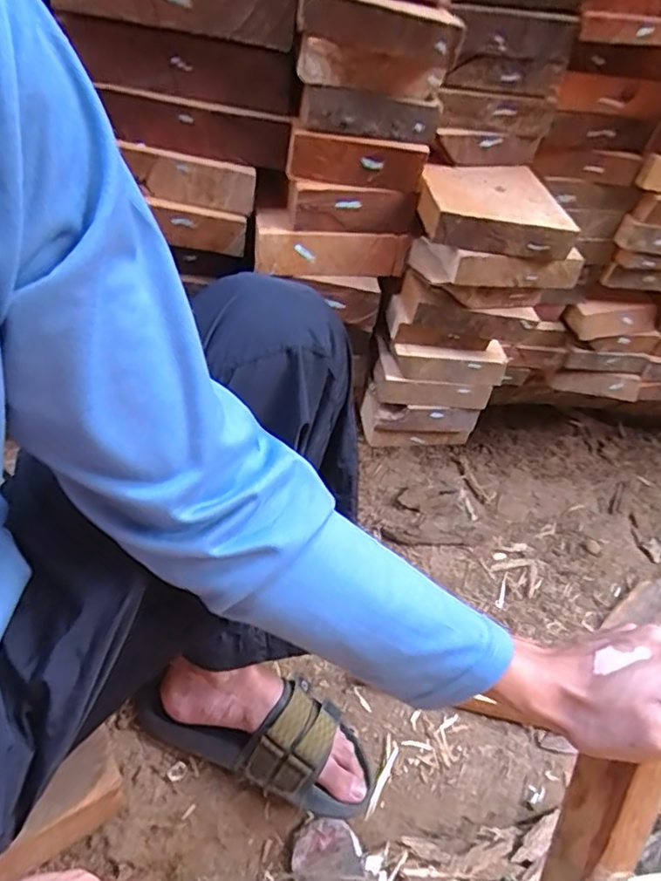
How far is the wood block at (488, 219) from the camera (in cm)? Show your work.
Opposite edges: (417, 205), (579, 229)
Actual size ≈ 15.1 cm
Size in pixels = √((579 − 417)² + (229 − 205)²) = 164 px
Focal length ≈ 590 px
Depth = focal length × actual size ÷ size in pixels = 590 × 15.1 ÷ 164 = 54.3 cm
